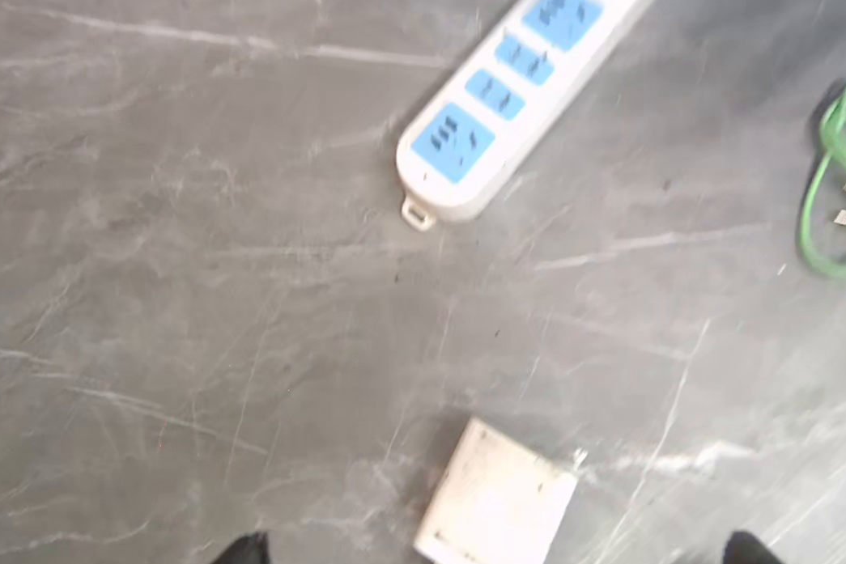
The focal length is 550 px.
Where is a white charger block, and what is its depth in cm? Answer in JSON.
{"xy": [500, 499], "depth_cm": 23.3}
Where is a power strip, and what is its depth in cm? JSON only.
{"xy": [495, 108], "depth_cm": 28.3}
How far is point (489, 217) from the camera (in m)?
0.30
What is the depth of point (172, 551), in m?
0.27
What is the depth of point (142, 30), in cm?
35.0
